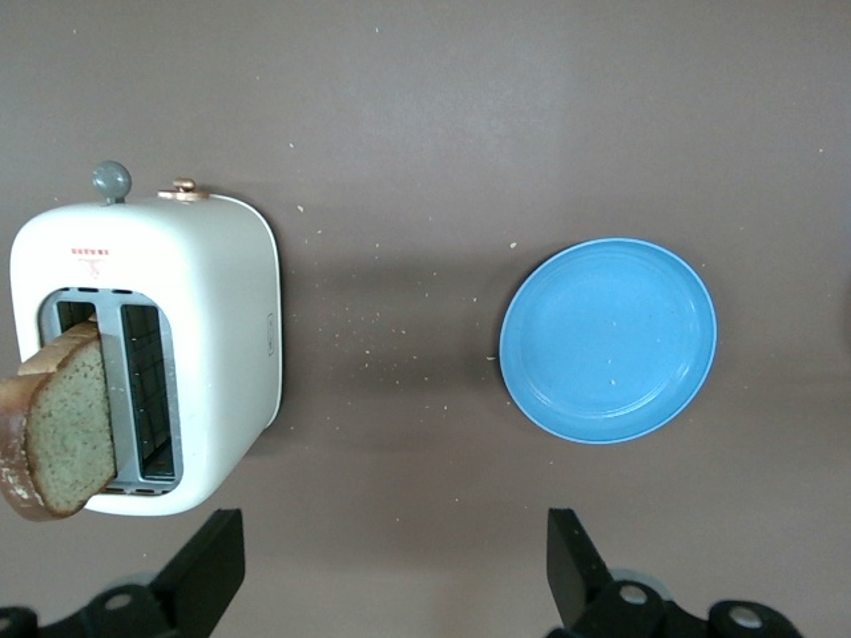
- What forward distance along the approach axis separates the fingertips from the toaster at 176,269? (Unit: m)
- 0.168 m
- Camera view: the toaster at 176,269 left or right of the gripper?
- left
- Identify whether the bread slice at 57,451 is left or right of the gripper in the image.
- left
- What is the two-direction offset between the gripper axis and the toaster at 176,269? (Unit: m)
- left 0.150 m, up 0.083 m
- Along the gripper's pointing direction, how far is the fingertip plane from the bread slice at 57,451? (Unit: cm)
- 14.0 cm
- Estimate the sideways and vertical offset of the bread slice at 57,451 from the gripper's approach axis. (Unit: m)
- left 0.213 m, down 0.026 m
